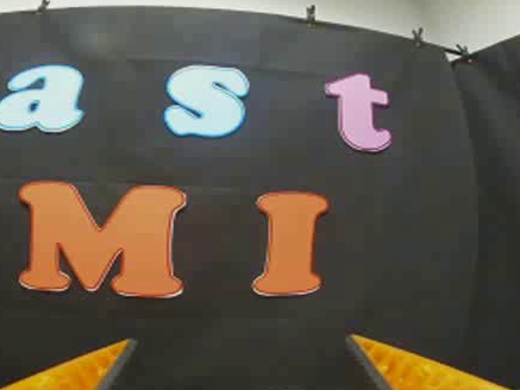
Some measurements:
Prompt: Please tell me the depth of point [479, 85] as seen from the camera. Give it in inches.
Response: 39.4 in

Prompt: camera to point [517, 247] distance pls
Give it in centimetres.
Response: 86.4 cm

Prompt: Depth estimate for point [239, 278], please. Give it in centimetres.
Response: 77.7 cm

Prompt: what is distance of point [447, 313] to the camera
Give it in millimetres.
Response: 903 mm

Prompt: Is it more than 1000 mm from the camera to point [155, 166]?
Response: no

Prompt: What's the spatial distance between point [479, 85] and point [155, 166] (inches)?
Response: 37.7 in

